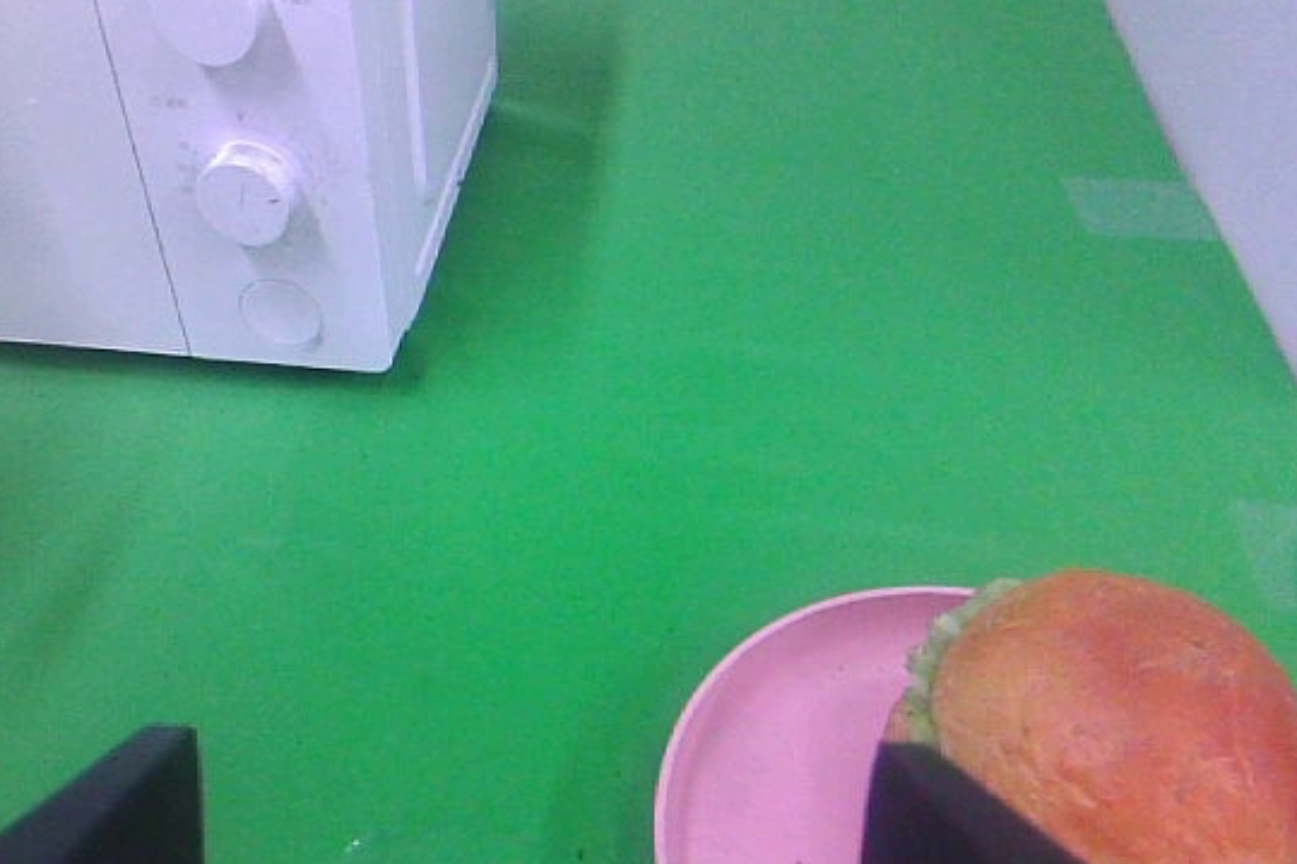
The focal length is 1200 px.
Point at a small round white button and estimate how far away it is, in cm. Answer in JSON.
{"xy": [246, 186], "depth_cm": 45.3}
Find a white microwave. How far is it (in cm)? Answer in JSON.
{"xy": [128, 162], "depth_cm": 46.8}
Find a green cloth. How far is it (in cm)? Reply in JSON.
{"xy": [780, 333], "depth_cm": 57.2}
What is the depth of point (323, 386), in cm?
55.0
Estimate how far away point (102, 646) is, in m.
0.454
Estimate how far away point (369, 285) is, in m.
0.498
